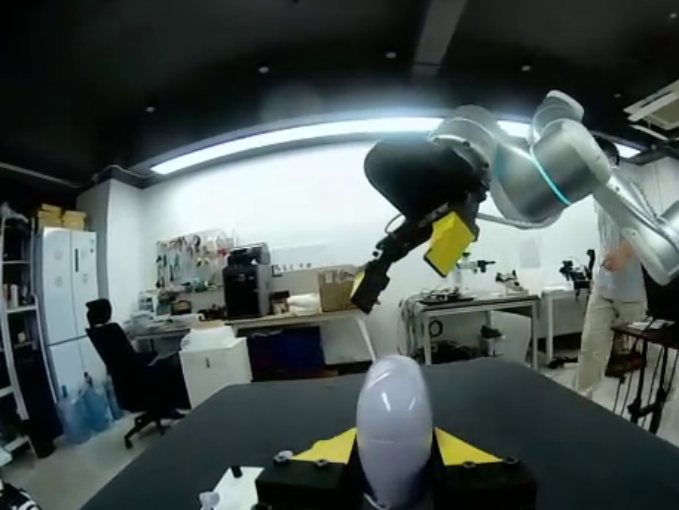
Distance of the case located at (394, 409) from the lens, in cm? Roughly 7.5 cm.
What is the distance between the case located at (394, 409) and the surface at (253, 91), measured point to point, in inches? Roughly 142.9 in.
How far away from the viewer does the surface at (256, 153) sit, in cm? Roughly 339.0 cm.
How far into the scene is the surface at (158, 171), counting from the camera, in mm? Roughly 3176 mm.
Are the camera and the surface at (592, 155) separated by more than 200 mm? Yep.
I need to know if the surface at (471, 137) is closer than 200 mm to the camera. Nope.
